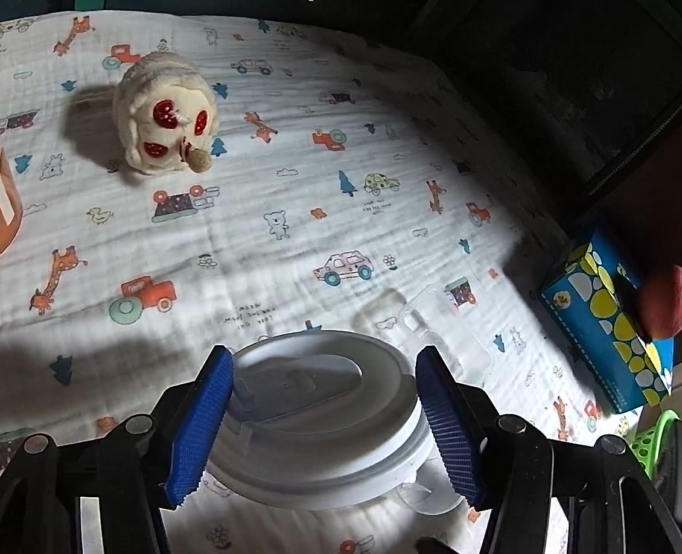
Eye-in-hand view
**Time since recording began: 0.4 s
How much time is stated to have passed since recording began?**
The stated time since recording began is 0.4 seconds.

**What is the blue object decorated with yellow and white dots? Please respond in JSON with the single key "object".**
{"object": "box"}

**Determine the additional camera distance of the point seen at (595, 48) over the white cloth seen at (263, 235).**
By about 0.156 meters.

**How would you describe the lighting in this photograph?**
The lighting is uneven, with a bright central area and deep shadows towards the upper right.

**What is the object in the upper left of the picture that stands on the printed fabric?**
A cream toy with red patches

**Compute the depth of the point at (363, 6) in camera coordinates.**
I'd say 0.490 meters.

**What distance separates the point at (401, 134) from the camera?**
Depth: 0.444 meters.

